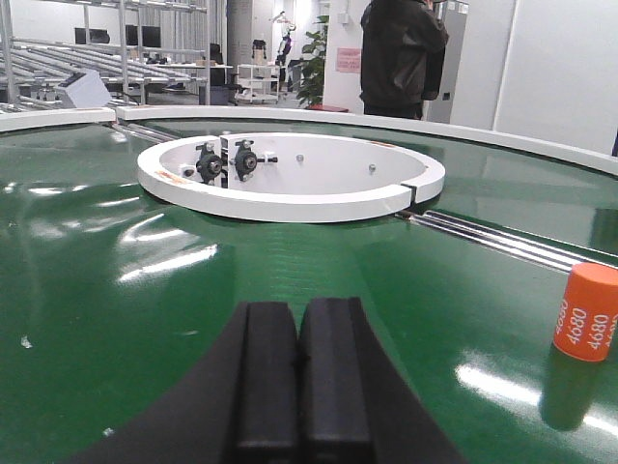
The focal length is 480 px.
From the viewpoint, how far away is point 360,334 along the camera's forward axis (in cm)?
10.2

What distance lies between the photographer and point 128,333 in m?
0.418

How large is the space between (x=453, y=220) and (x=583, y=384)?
397mm

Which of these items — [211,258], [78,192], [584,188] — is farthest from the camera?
[584,188]

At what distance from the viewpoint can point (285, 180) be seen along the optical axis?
121.9 centimetres

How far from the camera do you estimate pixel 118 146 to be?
1.120 meters

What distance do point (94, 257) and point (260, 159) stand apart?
0.660 meters

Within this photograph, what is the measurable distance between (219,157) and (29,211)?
1.558 ft

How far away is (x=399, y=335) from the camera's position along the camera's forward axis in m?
0.441

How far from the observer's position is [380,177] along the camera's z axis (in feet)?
3.726

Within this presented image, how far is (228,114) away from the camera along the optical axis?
5.329 ft

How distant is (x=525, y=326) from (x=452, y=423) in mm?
177

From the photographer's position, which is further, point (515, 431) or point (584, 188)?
point (584, 188)

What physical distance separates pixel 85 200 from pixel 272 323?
0.708 meters

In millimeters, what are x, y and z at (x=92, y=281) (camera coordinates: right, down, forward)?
(-218, 74, 499)

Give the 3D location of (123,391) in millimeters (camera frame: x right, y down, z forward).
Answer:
(-130, 132, 349)

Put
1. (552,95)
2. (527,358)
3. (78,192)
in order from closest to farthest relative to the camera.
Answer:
(527,358), (78,192), (552,95)

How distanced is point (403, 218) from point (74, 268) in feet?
1.550

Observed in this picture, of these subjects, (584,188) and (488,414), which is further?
(584,188)

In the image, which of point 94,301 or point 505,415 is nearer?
point 505,415

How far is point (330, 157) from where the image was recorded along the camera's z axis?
120.3cm

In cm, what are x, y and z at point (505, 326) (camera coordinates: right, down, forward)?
(19.8, 11.2, 46.7)

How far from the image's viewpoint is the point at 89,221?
657 mm
